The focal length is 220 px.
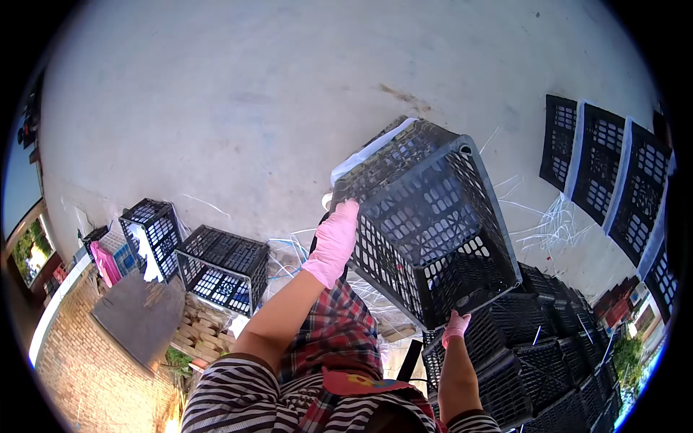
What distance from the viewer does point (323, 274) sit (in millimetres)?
360

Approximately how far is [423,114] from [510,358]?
1033 millimetres

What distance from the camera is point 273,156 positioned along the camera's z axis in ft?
3.187

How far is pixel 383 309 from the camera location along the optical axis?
4.720ft

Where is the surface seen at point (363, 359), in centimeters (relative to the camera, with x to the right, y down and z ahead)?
(3.9, 28.0, 40.1)

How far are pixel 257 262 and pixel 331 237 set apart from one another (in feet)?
2.827

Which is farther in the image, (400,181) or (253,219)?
(253,219)

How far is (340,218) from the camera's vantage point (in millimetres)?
384

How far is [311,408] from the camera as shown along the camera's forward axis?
16.4cm

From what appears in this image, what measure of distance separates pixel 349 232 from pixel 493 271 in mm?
523

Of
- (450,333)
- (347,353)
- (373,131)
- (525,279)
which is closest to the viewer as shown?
(347,353)

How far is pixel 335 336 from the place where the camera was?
44.2 cm

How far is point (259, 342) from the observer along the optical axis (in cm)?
27.5

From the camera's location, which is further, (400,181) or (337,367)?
(400,181)

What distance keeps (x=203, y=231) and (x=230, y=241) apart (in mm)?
202

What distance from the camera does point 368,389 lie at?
22.8 centimetres

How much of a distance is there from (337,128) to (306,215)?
455 mm

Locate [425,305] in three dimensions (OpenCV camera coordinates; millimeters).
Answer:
(276, 274, 684)

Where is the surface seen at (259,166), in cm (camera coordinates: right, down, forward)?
(-41.6, -29.0, 100.6)

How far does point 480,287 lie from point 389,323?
3.373ft

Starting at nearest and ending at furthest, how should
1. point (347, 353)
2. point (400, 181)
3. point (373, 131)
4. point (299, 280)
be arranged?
point (299, 280)
point (347, 353)
point (400, 181)
point (373, 131)

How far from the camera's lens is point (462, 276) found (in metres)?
0.654

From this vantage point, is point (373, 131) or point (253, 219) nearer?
point (373, 131)
